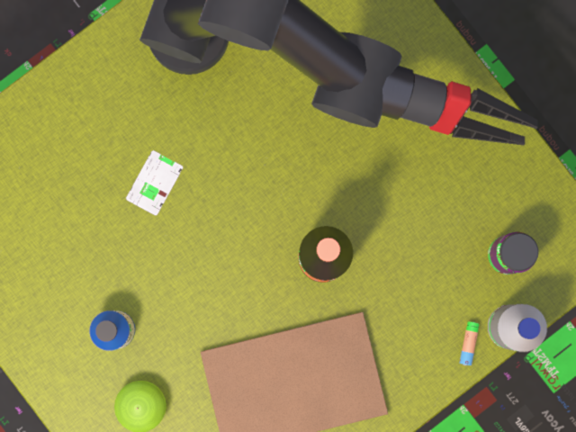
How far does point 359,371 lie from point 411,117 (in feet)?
1.367

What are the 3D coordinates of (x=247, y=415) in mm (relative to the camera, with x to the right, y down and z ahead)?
(-60, 300, 2111)

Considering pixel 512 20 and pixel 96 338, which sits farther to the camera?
pixel 512 20

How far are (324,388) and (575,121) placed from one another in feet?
2.795

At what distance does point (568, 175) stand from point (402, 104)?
0.376 m

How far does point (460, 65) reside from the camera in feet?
7.107

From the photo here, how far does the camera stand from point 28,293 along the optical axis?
2.144 metres

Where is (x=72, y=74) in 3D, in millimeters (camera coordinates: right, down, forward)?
(-333, -219, 2166)

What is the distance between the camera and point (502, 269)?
207.5 cm

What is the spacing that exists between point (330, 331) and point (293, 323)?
6.1cm

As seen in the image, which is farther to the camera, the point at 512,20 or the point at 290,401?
the point at 512,20

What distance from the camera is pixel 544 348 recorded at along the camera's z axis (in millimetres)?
2807

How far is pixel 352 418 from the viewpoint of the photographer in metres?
2.111

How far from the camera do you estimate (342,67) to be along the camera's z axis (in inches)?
72.80

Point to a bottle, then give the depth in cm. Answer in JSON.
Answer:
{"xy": [517, 327], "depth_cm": 197.2}

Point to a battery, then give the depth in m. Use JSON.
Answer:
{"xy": [469, 343], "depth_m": 2.120}

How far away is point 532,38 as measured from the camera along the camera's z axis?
253.0cm

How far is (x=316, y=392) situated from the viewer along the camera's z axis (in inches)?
83.20
